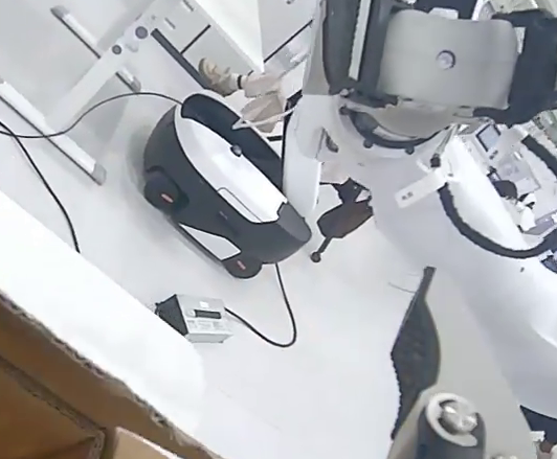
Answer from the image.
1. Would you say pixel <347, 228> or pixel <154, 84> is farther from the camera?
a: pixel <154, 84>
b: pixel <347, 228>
b
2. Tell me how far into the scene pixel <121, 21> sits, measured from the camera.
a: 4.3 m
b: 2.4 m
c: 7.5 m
b
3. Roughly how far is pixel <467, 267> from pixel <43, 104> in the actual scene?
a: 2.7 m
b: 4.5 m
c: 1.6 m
c
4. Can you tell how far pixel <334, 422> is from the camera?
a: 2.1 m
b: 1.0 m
a
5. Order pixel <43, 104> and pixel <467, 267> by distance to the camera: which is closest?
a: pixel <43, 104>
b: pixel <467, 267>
b
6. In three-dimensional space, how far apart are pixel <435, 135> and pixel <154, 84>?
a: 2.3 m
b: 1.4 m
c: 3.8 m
a
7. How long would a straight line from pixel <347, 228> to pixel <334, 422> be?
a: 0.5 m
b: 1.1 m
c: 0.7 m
b
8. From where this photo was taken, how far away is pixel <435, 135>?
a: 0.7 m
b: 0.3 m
b
